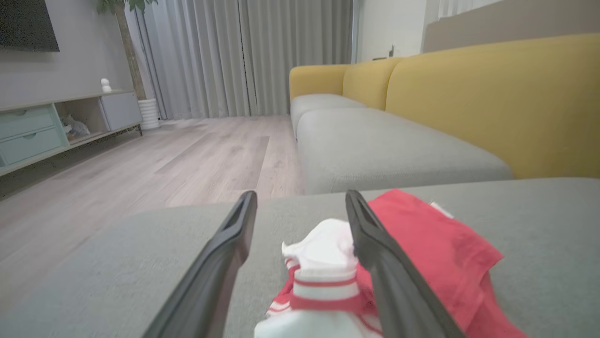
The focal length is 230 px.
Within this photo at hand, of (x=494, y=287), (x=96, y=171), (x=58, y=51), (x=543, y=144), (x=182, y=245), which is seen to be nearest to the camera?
(x=494, y=287)

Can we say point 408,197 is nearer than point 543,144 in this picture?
Yes

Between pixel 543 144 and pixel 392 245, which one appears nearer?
pixel 392 245

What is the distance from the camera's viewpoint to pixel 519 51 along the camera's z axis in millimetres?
659

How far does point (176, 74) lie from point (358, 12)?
261.2 cm

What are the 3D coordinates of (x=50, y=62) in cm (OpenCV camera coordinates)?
(-211.4, -98.9, 180.0)

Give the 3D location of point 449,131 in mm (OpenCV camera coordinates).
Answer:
(621, -201, 941)

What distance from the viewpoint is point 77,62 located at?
2054mm

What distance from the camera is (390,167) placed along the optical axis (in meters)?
0.61

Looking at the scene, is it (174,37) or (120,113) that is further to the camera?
(174,37)

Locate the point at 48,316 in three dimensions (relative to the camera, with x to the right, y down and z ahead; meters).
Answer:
(-0.253, 0.138, 0.212)

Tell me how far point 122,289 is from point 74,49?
2956mm

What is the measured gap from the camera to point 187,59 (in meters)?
3.16

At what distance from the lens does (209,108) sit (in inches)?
135.11

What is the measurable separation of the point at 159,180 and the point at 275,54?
8.516ft

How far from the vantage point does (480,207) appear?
13.63 inches

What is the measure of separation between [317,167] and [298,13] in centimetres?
323.1

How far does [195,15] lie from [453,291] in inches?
153.72

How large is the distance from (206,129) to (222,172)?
1464 mm

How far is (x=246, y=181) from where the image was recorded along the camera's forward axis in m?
1.35

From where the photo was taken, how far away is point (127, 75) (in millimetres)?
2748

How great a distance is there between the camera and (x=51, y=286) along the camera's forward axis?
0.25 meters

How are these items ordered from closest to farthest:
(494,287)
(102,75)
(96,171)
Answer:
(494,287) → (96,171) → (102,75)
